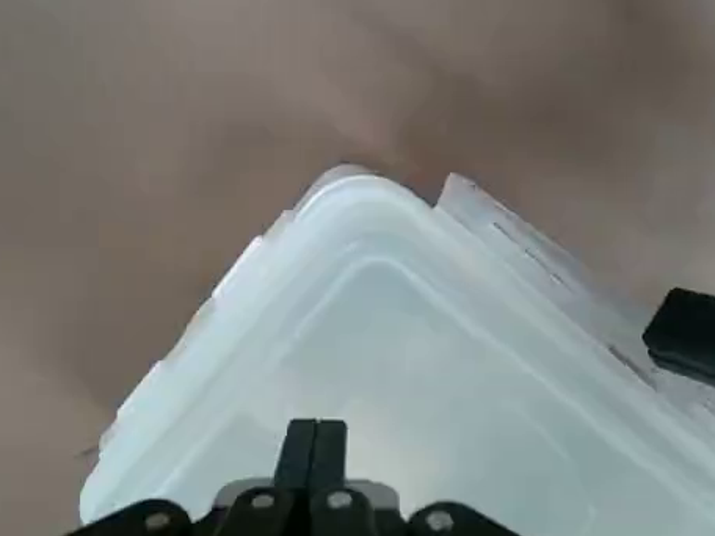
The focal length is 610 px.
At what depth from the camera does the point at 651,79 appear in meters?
0.272

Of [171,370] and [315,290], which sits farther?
[171,370]

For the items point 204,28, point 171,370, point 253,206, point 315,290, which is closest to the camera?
point 315,290

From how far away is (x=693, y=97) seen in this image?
0.904 ft

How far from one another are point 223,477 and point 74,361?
9.5 cm

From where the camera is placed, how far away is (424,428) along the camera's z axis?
1.002 feet

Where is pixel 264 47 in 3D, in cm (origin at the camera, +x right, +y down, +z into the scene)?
(-4.0, -9.5, 25.9)

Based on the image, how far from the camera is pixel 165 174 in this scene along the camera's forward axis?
0.891ft

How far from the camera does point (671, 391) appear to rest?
0.191 metres

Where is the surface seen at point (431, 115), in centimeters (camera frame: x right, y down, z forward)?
(3.3, -6.8, 27.1)

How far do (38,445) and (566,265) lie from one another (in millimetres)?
278

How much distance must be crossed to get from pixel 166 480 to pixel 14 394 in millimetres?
134

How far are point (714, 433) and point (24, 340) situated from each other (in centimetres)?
29.0

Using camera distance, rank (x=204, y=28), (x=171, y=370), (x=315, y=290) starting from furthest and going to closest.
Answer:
(x=204, y=28) > (x=171, y=370) > (x=315, y=290)

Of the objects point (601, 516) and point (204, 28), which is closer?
point (204, 28)

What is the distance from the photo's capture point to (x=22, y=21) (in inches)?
9.86

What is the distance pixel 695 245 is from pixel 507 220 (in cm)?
9.5

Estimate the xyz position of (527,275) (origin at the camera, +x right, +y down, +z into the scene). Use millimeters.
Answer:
(48, 2, 173)

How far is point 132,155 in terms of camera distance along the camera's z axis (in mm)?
269

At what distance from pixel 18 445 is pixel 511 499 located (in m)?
0.252

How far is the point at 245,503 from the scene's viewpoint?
10.8 centimetres

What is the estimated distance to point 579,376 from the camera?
0.167 meters

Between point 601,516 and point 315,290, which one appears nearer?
point 315,290
